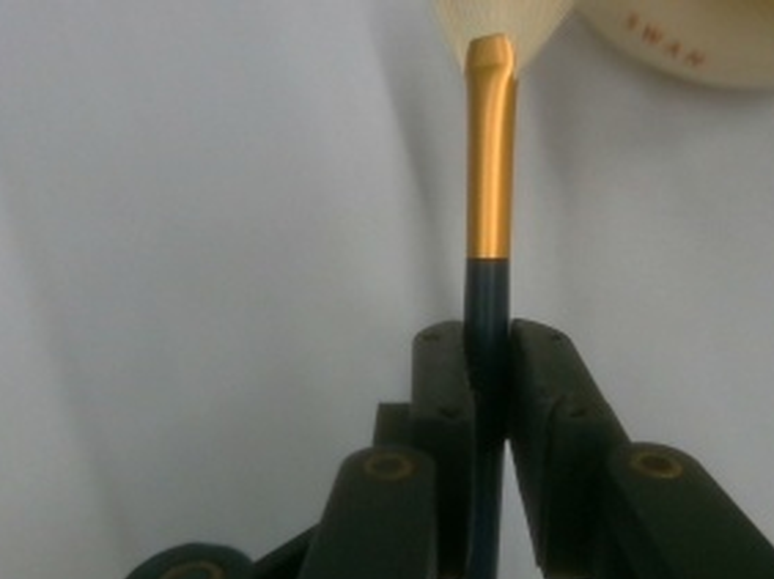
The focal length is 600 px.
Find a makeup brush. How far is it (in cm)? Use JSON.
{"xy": [498, 31], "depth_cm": 7.9}
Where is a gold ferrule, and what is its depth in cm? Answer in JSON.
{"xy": [489, 69], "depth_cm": 8.0}
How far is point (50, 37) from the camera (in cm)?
13.0
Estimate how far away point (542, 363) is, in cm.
8.7
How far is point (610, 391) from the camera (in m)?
0.135
